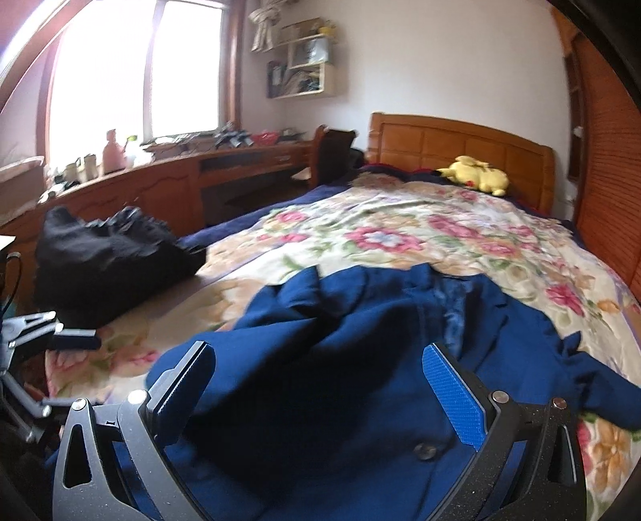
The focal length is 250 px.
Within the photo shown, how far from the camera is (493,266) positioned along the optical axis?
504 mm

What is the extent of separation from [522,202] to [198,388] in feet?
5.762

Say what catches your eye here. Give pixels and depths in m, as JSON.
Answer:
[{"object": "yellow plush toy", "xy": [476, 174], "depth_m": 1.172}, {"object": "black garment", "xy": [107, 252], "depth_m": 0.296}, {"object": "button", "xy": [425, 452], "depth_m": 0.168}]

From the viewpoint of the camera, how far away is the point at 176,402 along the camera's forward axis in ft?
0.246

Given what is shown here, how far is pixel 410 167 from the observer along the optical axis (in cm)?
153.5

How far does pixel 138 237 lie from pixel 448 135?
70.12 inches

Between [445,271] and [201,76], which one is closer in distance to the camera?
[445,271]

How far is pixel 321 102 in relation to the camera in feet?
5.758

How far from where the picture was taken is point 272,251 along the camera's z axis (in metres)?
0.568

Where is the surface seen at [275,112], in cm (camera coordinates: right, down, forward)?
(-38.9, -140.6, 182.5)

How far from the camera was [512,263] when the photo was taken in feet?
1.701

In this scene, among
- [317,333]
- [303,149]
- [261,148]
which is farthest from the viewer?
[303,149]

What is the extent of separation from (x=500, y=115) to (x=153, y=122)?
7.611ft

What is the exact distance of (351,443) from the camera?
0.602 feet

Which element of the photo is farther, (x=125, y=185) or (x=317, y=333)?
(x=125, y=185)

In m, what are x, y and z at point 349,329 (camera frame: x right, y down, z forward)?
(0.035, 0.067, 0.288)

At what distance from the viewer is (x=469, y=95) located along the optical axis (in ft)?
3.803

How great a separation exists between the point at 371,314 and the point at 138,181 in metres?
1.039
